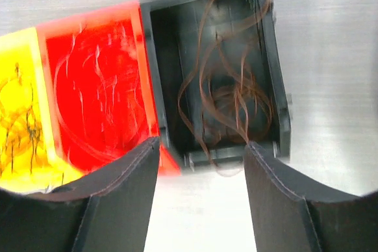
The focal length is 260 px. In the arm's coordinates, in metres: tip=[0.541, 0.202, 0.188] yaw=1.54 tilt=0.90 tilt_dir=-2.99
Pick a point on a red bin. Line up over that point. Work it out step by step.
Red bin: at (95, 75)
Where the gripper would land: (231, 129)
Error right in the picture ≈ -0.157 m
Error up in the picture ≈ 0.062 m
Picture right, in the arm's axes = (cos(yaw), sin(yaw)) = (cos(1.54), sin(1.54)) = (0.031, 1.000)
Picture up, in the arm's axes = (-sin(yaw), cos(yaw)) = (-1.000, 0.031)
Move = error right × picture right + error up × picture up = -0.157 × (0.031, 1.000) + 0.062 × (-1.000, 0.031) = (-0.067, -0.155) m
Goal = tip + move = (0.541, 0.202) + (-0.067, -0.155) = (0.474, 0.047) m
Distance to move = √((-0.067)² + (-0.155)²) = 0.169 m
Lined up already (within 0.02 m)? 0.169 ≥ 0.02, so no
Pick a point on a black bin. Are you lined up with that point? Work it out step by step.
Black bin: at (276, 94)
Where the gripper would land: (231, 129)
Error right in the picture ≈ 0.046 m
Error up in the picture ≈ 0.035 m
Picture right, in the arm's axes = (cos(yaw), sin(yaw)) = (cos(1.54), sin(1.54)) = (0.031, 1.000)
Picture up, in the arm's axes = (-sin(yaw), cos(yaw)) = (-1.000, 0.031)
Move = error right × picture right + error up × picture up = 0.046 × (0.031, 1.000) + 0.035 × (-1.000, 0.031) = (-0.034, 0.047) m
Goal = tip + move = (0.541, 0.202) + (-0.034, 0.047) = (0.507, 0.249) m
Distance to move = √((-0.034)² + 0.047²) = 0.058 m
Lined up (within 0.02 m)? 0.058 ≥ 0.02, so no
